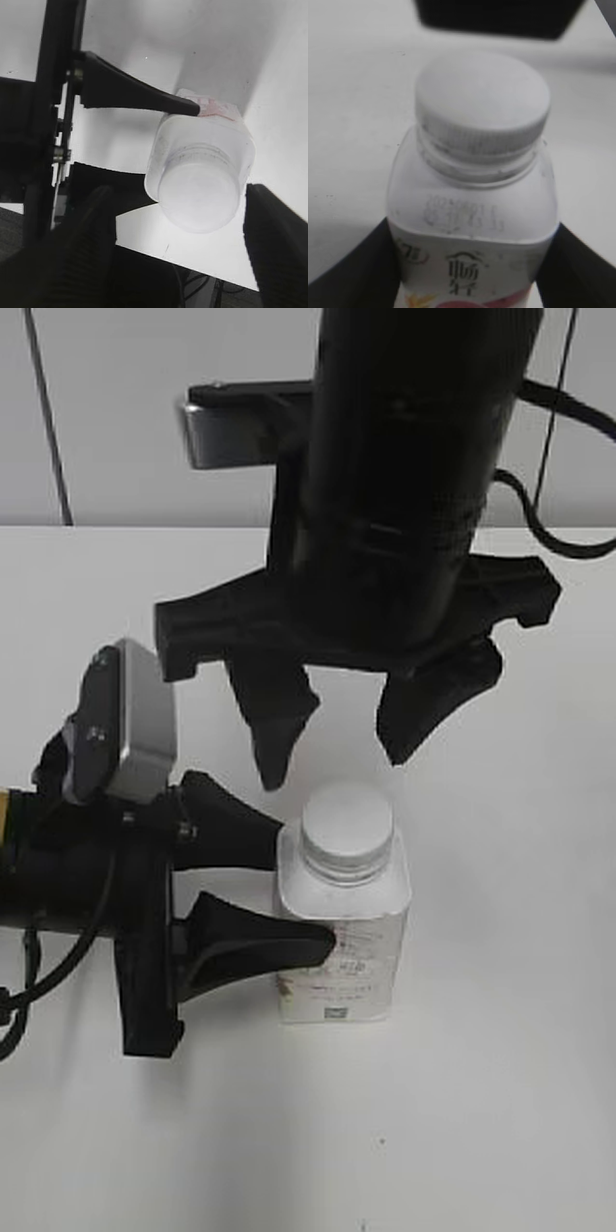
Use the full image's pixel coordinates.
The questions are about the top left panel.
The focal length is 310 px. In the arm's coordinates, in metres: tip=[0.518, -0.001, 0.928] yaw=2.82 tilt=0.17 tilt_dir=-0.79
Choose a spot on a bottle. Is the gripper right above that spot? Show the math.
Bottle: pixel (201, 144)
Spot straight below the gripper: (188, 178)
Gap right in the picture ≈ 0.005 m
Gap up in the picture ≈ 0.010 m
Picture right, in the arm's axes = (cos(yaw), sin(yaw)) = (cos(2.82), sin(2.82)) = (-0.949, 0.316)
Picture up, in the arm's axes = (-sin(yaw), cos(yaw)) = (-0.316, -0.949)
Move = gap right × picture right + gap up × picture up = 0.005 × (-0.949, 0.316) + 0.010 × (-0.316, -0.949) = (-0.008, -0.008) m
Goal = tip + move = (0.518, -0.001) + (-0.008, -0.008) = (0.510, -0.009) m
Length of the move = √((-0.008)² + (-0.008)²) = 0.011 m
Lined up (within 0.02 m)? 0.011 < 0.02, so yes
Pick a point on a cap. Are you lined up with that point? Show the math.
Cap: pixel (199, 199)
Spot straight below the gripper: (188, 178)
Gap right in the picture ≈ 0.005 m
Gap up in the picture ≈ -0.010 m
Picture right, in the arm's axes = (cos(yaw), sin(yaw)) = (cos(2.82), sin(2.82)) = (-0.949, 0.316)
Picture up, in the arm's axes = (-sin(yaw), cos(yaw)) = (-0.316, -0.949)
Move = gap right × picture right + gap up × picture up = 0.005 × (-0.949, 0.316) + (-0.010) × (-0.316, -0.949) = (-0.002, 0.011) m
Goal = tip + move = (0.518, -0.001) + (-0.002, 0.011) = (0.516, 0.010) m
Length of the move = √((-0.002)² + 0.011²) = 0.011 m
Lined up (within 0.02 m)? 0.011 < 0.02, so yes
